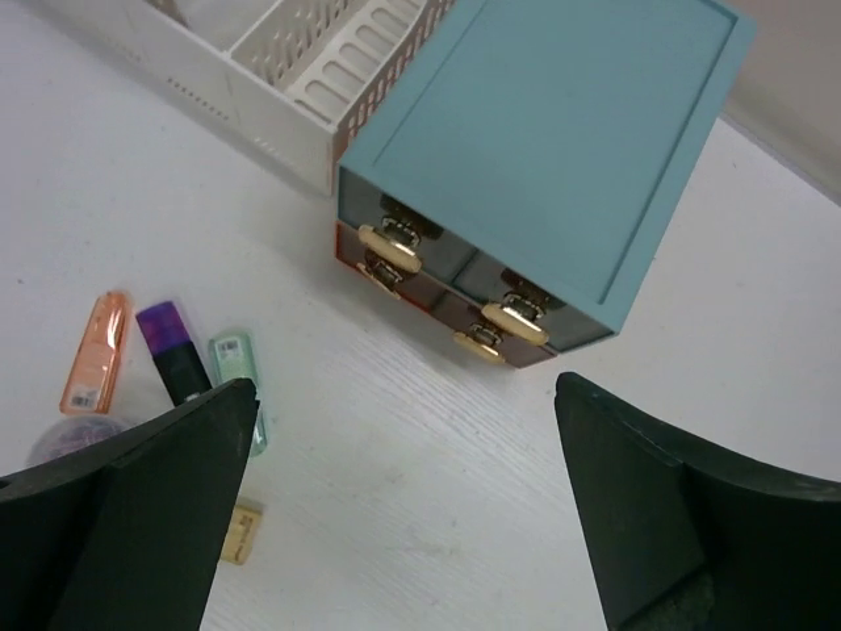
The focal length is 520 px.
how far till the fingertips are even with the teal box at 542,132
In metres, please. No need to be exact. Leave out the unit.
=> 0.17
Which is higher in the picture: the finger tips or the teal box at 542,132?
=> The teal box at 542,132.
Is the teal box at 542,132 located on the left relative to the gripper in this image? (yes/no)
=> No.
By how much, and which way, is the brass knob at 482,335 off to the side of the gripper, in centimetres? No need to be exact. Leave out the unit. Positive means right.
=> +5
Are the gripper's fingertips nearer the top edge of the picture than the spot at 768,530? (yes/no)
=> Yes.
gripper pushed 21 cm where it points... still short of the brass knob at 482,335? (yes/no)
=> No.
